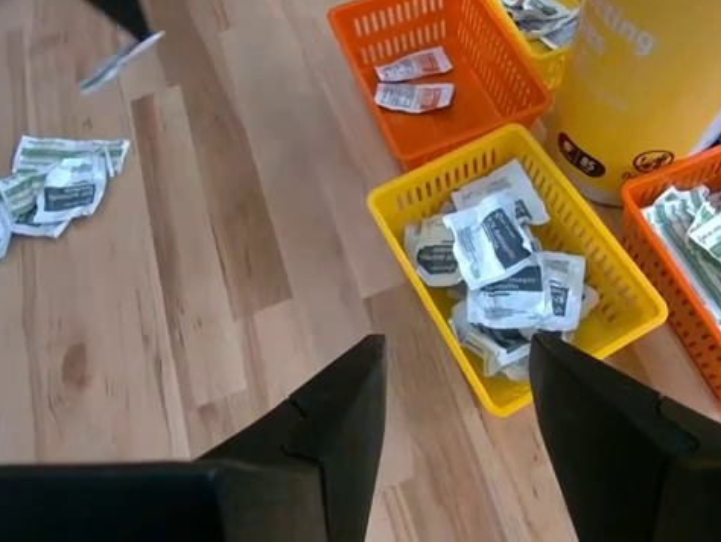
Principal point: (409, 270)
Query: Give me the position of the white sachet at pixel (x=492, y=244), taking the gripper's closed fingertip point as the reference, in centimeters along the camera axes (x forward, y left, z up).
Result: 19.0, -3.5, 3.2
